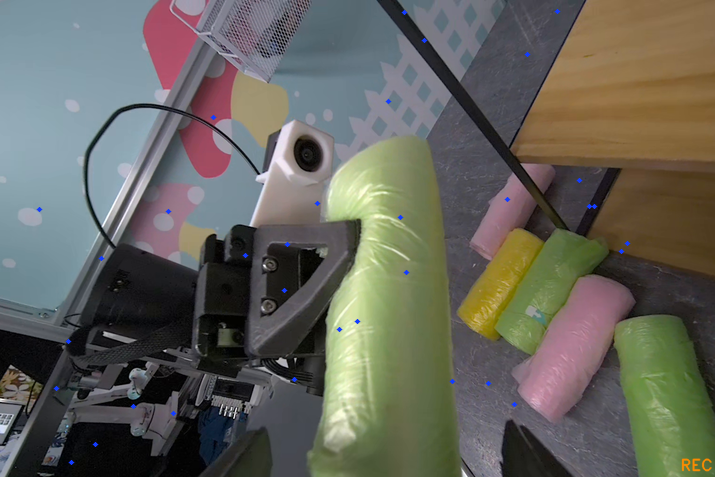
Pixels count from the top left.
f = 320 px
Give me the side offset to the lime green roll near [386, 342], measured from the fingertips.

right: 0.001 m

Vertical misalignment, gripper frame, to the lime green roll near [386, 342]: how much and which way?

up: 0.028 m

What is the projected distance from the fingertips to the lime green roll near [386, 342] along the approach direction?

around 0.015 m

